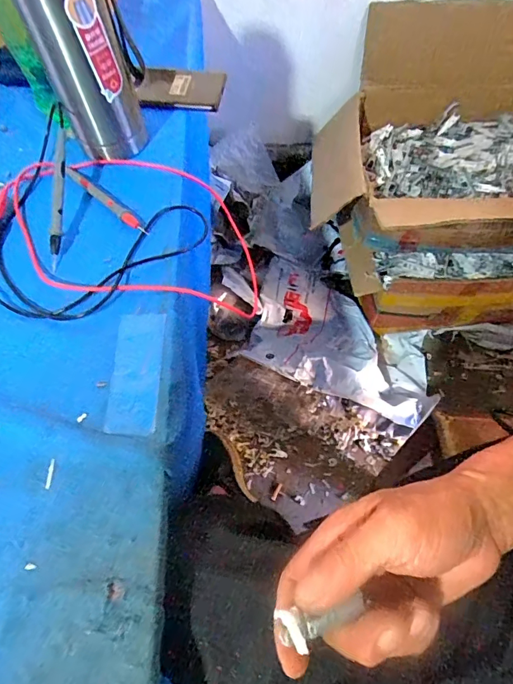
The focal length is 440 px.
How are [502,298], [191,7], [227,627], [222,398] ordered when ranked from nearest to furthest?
[227,627] < [191,7] < [502,298] < [222,398]

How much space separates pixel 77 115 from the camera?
47.4cm

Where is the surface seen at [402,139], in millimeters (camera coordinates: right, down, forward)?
(308, -423, 910)

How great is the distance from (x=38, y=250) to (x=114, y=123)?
0.171m

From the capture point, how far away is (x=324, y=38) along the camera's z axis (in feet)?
2.947

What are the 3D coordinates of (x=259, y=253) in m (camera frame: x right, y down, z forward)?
(0.009, -0.214, 1.069)

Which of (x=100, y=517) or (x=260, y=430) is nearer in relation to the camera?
(x=100, y=517)

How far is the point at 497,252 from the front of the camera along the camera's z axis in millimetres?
850

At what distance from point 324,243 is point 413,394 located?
420 millimetres

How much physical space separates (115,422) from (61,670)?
16.6cm

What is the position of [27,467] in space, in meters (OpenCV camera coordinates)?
(-0.179, 0.099, 0.356)

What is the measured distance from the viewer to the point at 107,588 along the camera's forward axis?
311 mm

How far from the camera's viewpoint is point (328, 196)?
37.06 inches

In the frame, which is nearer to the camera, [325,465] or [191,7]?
[191,7]

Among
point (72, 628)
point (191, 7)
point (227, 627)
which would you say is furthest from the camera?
point (191, 7)

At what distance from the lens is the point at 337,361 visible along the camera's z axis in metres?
0.964

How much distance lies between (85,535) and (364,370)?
70.3 cm

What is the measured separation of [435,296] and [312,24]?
0.594m

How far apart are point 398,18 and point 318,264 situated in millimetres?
505

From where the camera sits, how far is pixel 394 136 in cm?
91.1

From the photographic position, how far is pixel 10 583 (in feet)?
1.053

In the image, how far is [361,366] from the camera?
939mm

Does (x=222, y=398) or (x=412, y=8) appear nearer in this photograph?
(x=412, y=8)
